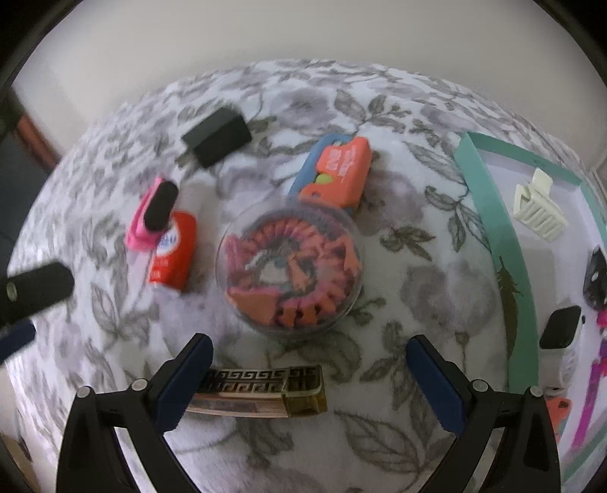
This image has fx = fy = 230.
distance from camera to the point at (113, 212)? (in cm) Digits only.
17.4
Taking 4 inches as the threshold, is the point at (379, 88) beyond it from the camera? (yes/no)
yes
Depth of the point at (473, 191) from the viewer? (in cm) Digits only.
14.0
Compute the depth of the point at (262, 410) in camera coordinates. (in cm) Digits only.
8.7
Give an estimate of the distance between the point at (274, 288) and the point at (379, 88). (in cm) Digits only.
27.5
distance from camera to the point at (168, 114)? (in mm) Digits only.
245
